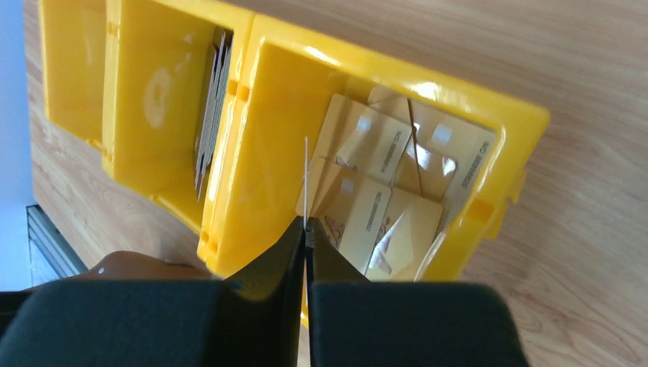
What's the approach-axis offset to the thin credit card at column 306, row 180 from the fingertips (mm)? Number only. 59
